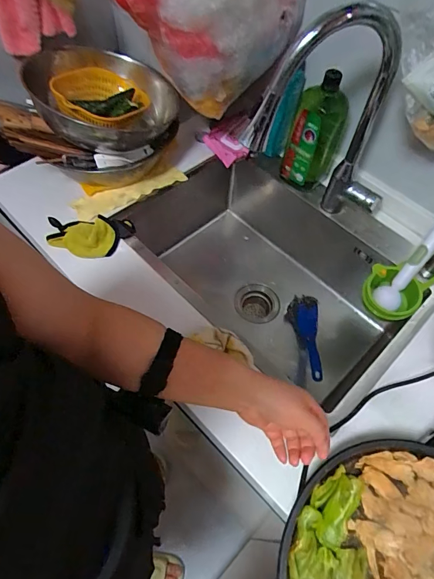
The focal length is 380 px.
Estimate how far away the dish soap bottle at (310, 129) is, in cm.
79.4
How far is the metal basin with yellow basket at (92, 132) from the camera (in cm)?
79.9
